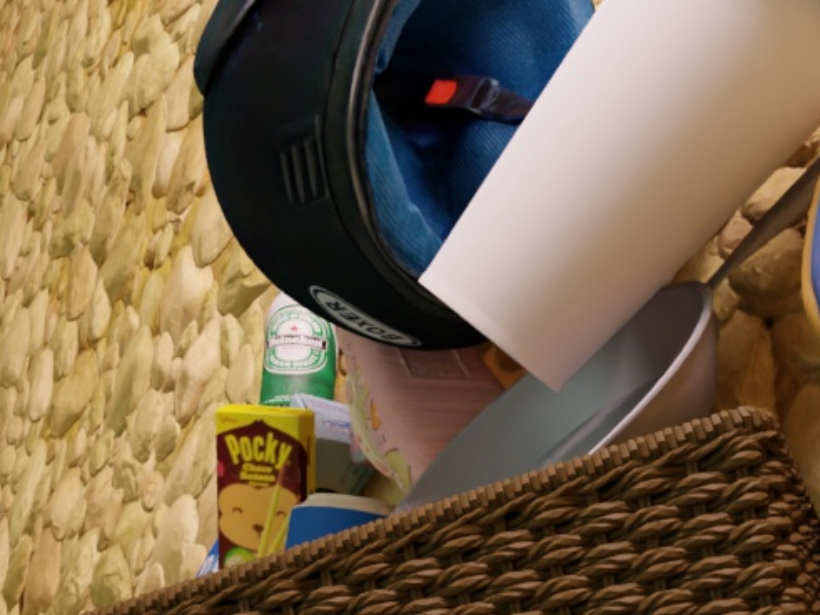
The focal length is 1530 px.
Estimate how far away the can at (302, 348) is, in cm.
109.1
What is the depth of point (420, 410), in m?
0.837
